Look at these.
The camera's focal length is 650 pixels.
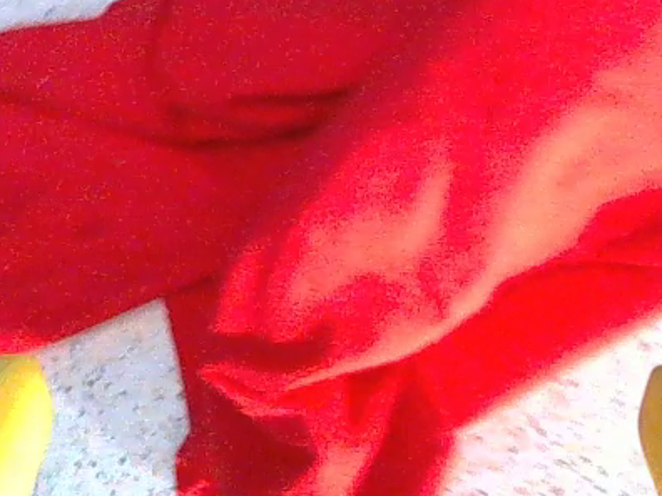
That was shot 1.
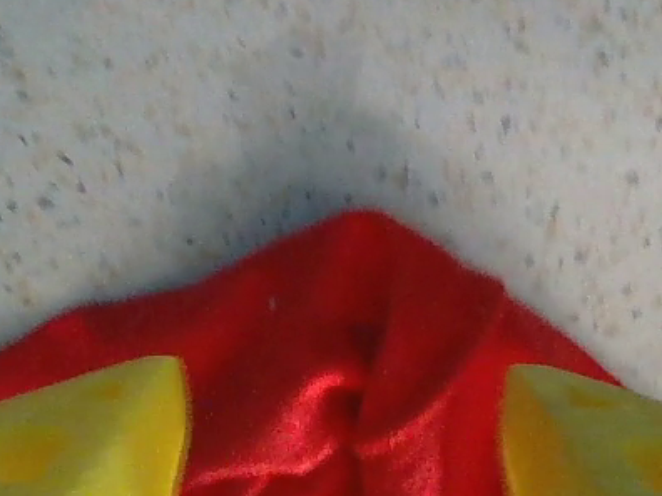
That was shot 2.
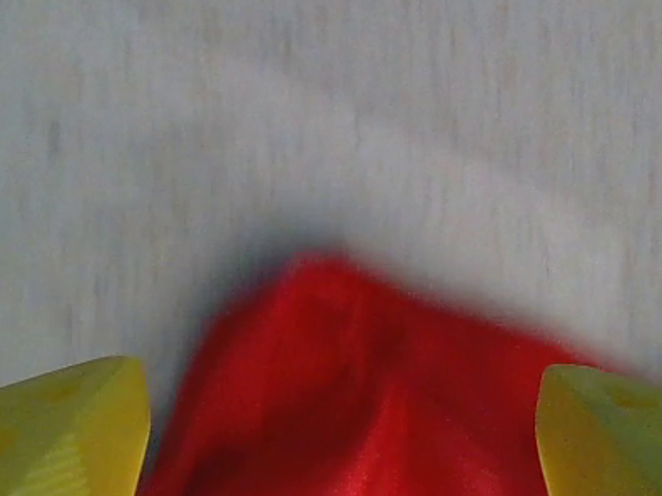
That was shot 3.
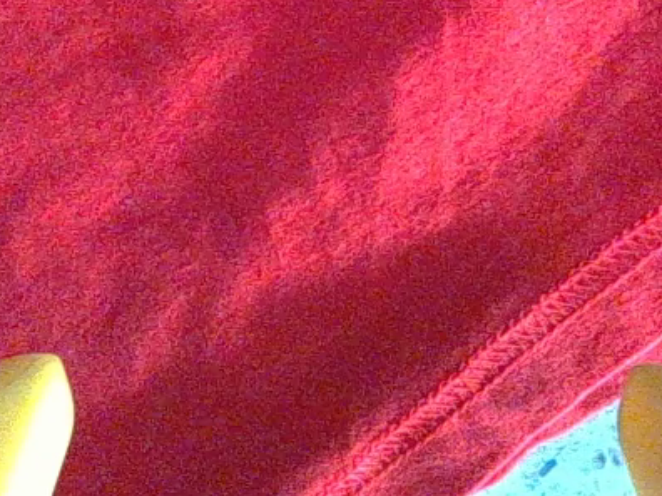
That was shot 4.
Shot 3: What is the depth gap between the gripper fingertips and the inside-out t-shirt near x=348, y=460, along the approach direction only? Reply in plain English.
75 mm.

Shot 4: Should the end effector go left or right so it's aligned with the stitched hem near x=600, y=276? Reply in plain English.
Right, as far as I can tell.

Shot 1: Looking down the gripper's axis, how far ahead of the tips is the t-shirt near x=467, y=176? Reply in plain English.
I'd say 90 mm.

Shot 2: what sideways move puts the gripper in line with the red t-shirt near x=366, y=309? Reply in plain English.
Just about 5 mm to the right.

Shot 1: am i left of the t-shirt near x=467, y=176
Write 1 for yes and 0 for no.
1

